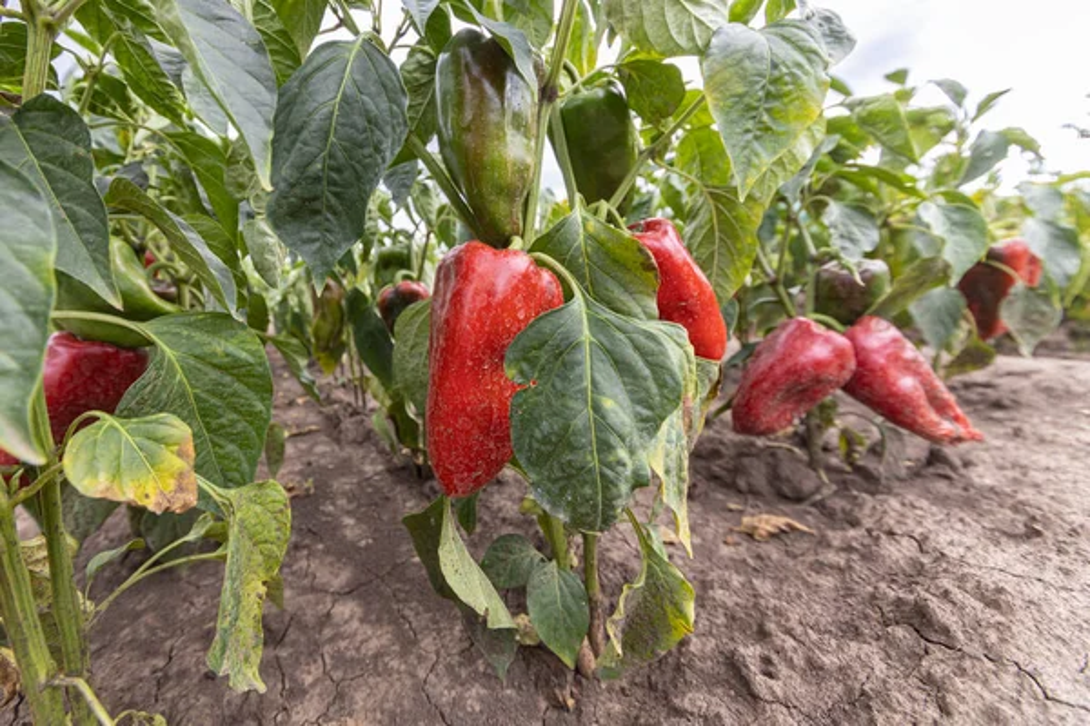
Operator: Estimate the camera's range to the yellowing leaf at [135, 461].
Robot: 30.3 cm
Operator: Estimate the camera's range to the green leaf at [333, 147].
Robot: 35.3 cm
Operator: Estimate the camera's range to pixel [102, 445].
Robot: 30.3 cm
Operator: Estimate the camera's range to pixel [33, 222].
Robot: 22.8 cm
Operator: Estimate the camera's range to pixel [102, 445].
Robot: 30.3 cm
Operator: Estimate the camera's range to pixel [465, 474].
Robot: 39.4 cm
